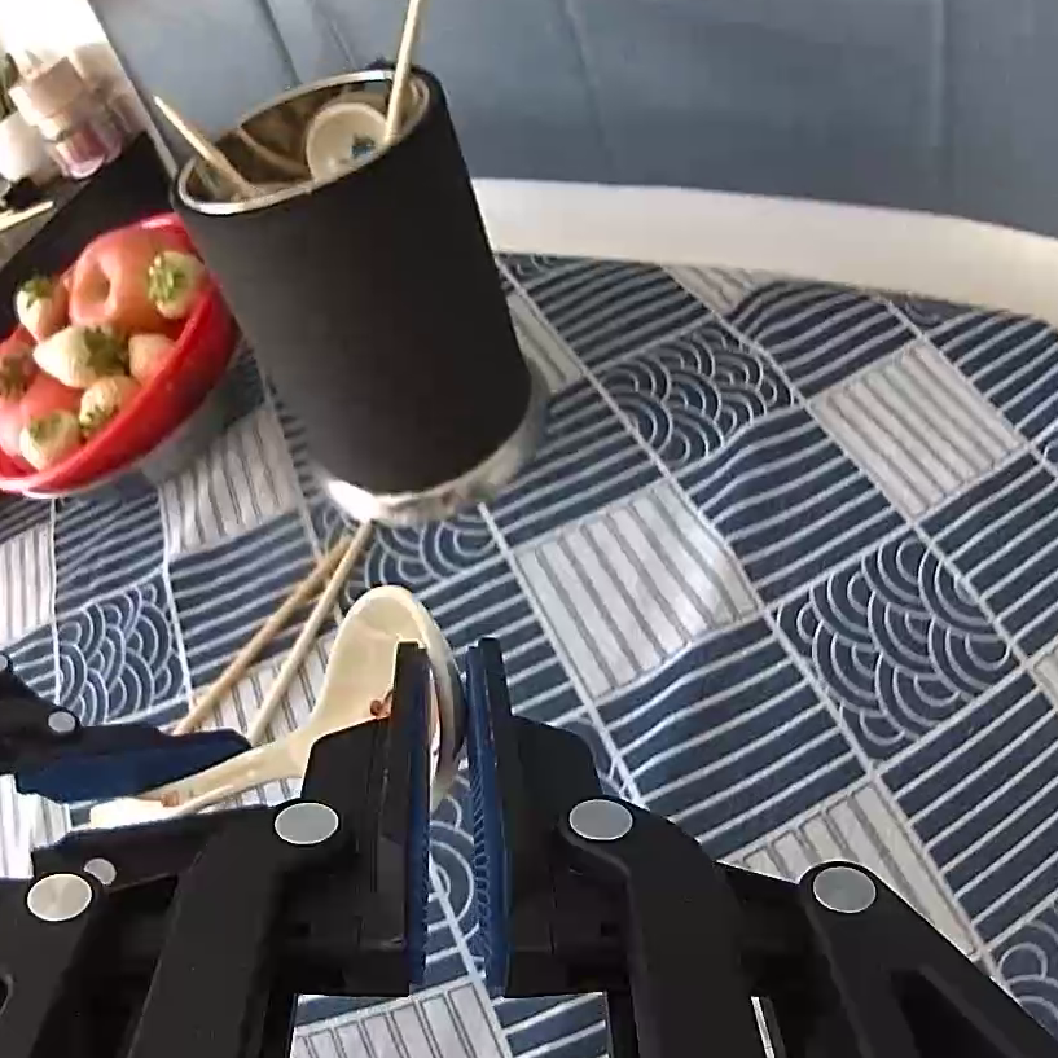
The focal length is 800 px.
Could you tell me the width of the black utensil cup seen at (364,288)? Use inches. 3.8
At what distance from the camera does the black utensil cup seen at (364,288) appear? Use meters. 0.264
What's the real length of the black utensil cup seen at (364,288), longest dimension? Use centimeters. 19.1
